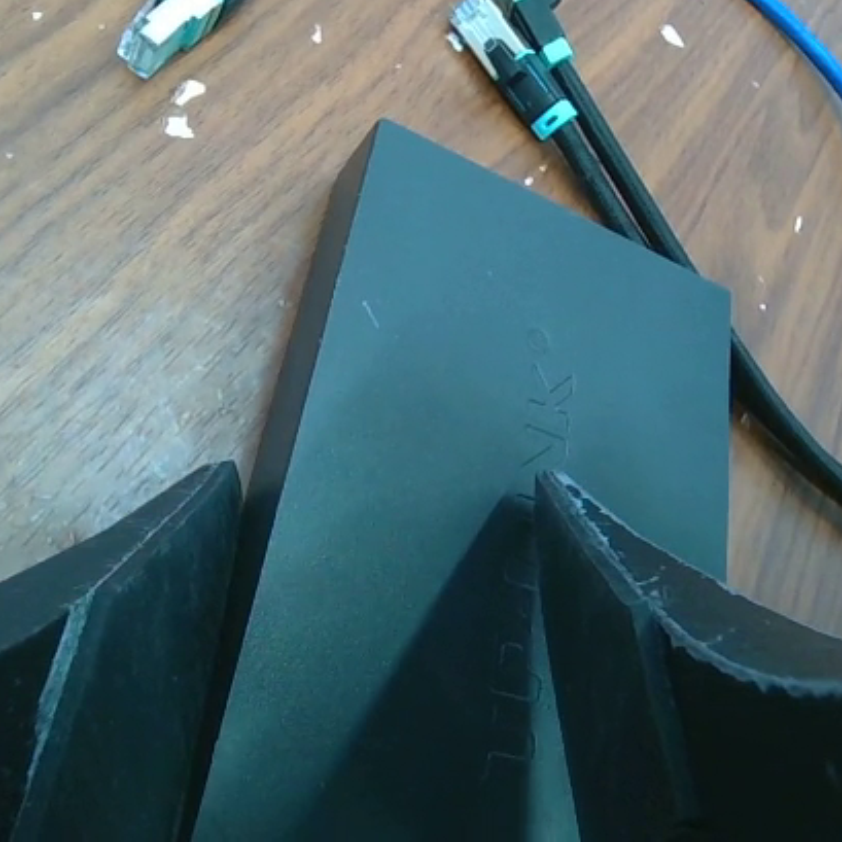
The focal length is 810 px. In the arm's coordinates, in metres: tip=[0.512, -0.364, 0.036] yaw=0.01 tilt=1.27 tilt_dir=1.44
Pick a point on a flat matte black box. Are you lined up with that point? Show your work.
Flat matte black box: pixel (519, 330)
Where the gripper would land if lowered straight down: (384, 486)
Offset right in the picture ≈ 0.025 m
Offset up in the picture ≈ 0.033 m
Picture right, in the arm's axes = (cos(yaw), sin(yaw)) = (cos(0.01), sin(0.01)) = (1.000, 0.010)
Picture up, in the arm's axes = (-sin(yaw), cos(yaw)) = (-0.010, 1.000)
Move = offset right × picture right + offset up × picture up = 0.025 × (1.000, 0.010) + 0.033 × (-0.010, 1.000) = (0.025, 0.033) m
New position = tip + move = (0.512, -0.364) + (0.025, 0.033) = (0.537, -0.331) m
Length of the move = √(0.025² + 0.033²) = 0.041 m
Lined up (within 0.02 m)? 0.041 ≥ 0.02, so no
